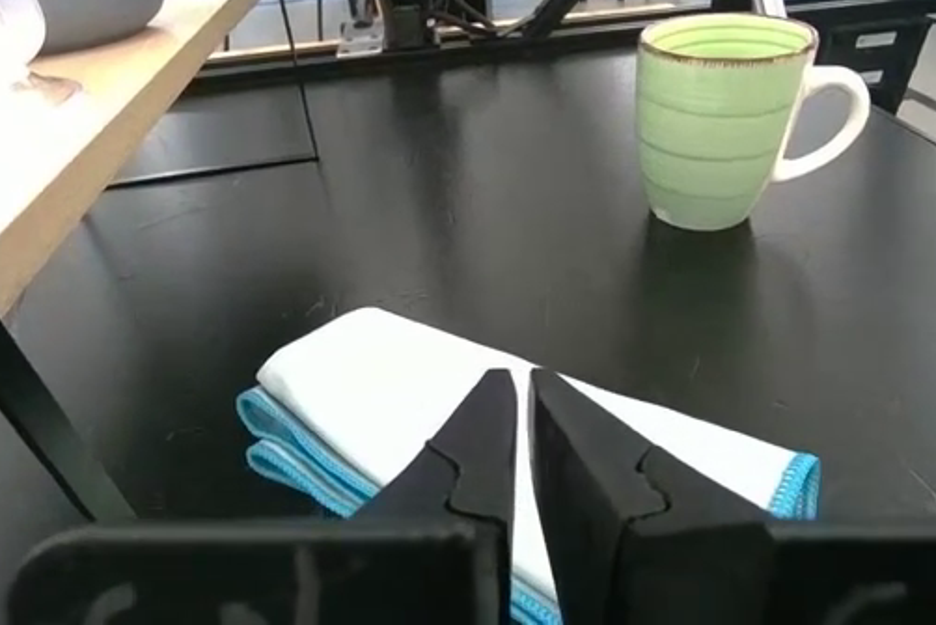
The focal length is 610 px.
Q: Could you tell me how far to the left or right the light blue cloth seen at x=288, y=456 is from the fingers? Answer in inches. Round it.
A: left 3 inches
Q: Could you tell me how far to the left or right the handle seen at x=826, y=75 is from the fingers? Answer in inches. Round it.
A: right 7 inches
Q: Could you tell me how far to the left or right the green mug seen at x=728, y=73 is from the fingers? Answer in inches. Round it.
A: right 5 inches
Q: depth of the light blue cloth seen at x=288, y=456
Answer in inches. Round it.
A: 9 inches
Q: On the wrist camera, does the arm need to shift up or down to be pointed dead at the handle seen at x=826, y=75?
A: up
Q: How far must the jaws travel forward to reach the level of the handle seen at x=826, y=75? Answer in inches. Round it.
A: 9 inches
Q: How far ahead along the tool axis is the green mug seen at x=728, y=73 from the TCP? Answer in inches. Round it.
A: 8 inches
